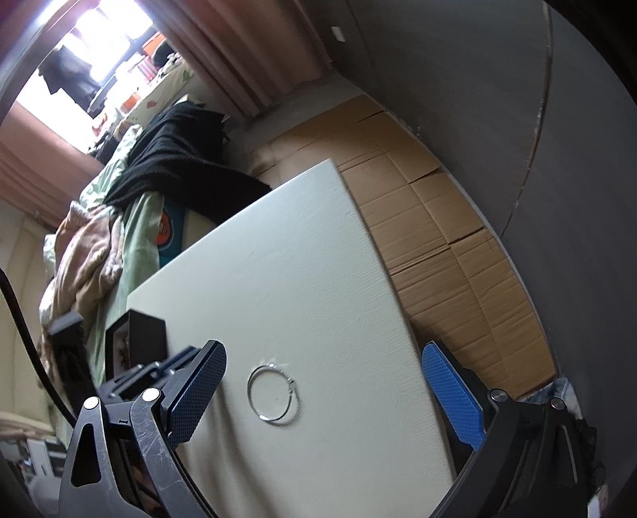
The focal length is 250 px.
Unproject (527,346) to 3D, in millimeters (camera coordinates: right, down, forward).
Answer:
(495, 174, 417)

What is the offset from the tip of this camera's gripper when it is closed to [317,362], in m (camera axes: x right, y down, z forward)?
(-0.005, 0.032, 0.052)

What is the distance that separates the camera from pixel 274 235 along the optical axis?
0.245 meters

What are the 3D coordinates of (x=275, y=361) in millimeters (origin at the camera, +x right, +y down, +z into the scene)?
(-40, 74, 198)

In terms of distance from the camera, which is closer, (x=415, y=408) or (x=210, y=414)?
(x=415, y=408)

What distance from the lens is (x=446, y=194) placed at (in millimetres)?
641

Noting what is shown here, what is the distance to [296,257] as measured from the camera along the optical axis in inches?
8.81

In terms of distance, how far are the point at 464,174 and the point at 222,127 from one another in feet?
3.453

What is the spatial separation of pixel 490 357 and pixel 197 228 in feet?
2.945

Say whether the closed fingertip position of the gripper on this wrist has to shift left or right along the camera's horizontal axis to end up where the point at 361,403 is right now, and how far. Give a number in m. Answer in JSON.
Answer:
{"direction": "right", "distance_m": 0.027}

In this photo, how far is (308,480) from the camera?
146mm

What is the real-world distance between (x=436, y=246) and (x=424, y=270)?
0.249 feet

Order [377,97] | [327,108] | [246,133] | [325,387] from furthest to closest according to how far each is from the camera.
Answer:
[246,133] > [327,108] > [377,97] > [325,387]

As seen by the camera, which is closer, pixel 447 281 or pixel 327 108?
pixel 447 281

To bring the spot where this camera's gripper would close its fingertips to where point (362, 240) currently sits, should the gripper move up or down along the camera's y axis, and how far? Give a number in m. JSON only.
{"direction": "up", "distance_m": 0.064}

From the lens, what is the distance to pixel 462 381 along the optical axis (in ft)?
0.238

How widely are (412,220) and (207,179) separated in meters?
0.659

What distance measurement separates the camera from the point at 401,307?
16.9 centimetres

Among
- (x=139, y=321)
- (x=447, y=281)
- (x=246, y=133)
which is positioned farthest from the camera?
(x=246, y=133)

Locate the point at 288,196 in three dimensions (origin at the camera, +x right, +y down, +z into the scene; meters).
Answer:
(-0.037, -0.084, 0.256)

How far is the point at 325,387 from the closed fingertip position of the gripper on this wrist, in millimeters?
65

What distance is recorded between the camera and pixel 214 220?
79.8 cm

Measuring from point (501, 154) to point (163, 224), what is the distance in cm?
84.4

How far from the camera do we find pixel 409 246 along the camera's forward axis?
63.5 cm

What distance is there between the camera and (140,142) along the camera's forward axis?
77.1cm

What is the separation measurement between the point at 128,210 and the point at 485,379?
3.375 ft

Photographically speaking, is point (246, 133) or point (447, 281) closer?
point (447, 281)
